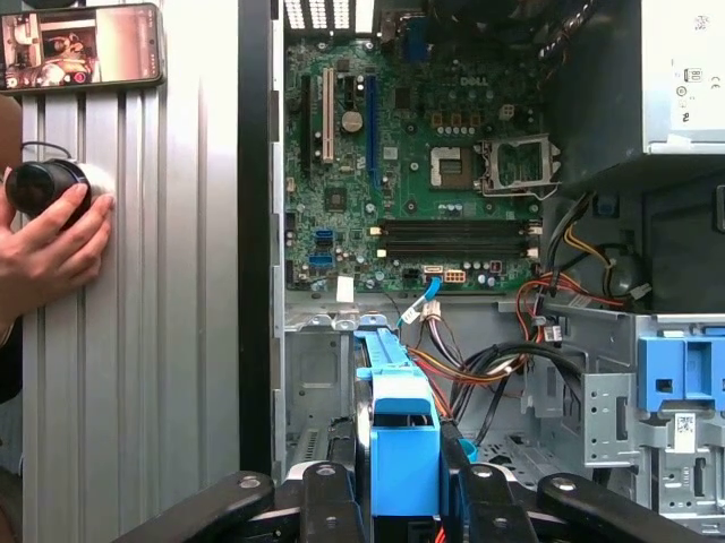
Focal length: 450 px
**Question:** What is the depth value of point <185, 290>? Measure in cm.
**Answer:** Around 43.5 cm.

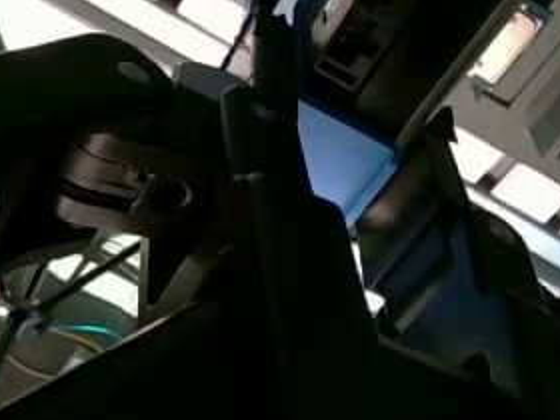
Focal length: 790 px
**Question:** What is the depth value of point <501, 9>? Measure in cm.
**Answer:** Around 13.0 cm.

